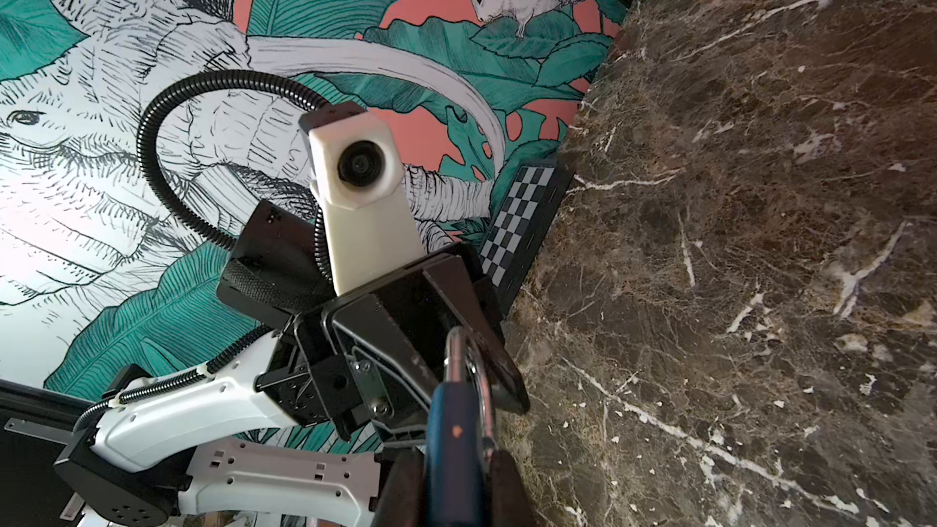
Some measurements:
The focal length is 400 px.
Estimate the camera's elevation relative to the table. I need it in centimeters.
It's 34.3 centimeters up.
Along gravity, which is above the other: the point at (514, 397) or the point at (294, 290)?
It's the point at (294, 290).
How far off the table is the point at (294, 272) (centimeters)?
It's 33.2 centimeters up.
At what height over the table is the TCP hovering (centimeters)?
The tips are 29.1 centimeters up.
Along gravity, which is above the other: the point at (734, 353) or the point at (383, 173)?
The point at (383, 173) is higher.
